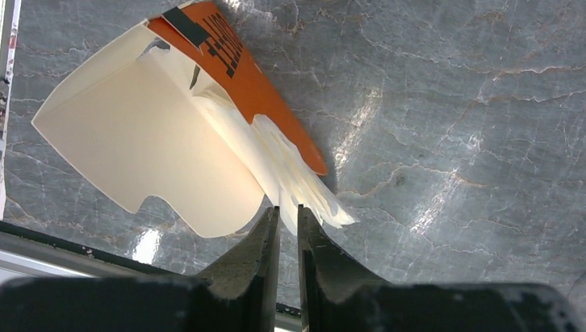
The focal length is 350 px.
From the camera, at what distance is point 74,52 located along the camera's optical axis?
0.223m

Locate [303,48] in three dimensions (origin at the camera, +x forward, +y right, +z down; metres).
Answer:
(0.233, 0.007, -0.078)

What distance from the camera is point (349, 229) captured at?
29.9 cm

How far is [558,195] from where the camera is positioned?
0.981 ft

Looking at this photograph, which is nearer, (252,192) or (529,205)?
(252,192)

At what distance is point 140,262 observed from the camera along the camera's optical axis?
0.991ft

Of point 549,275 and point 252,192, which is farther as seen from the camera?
point 549,275

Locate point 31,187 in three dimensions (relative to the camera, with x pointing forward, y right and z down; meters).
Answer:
(0.261, -0.199, 0.016)

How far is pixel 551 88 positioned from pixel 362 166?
0.490ft

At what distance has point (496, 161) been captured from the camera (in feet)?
0.917

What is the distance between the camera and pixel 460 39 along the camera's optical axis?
0.776 feet

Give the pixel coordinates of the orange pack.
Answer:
[255,90]

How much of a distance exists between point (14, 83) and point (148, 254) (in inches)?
6.27

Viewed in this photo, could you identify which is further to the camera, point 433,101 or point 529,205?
point 529,205

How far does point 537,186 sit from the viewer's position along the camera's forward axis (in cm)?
29.3

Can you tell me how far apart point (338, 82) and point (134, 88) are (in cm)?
13.2

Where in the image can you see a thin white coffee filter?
[307,188]

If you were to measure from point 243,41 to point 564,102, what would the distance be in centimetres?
24.2

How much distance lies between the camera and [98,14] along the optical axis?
0.215 m
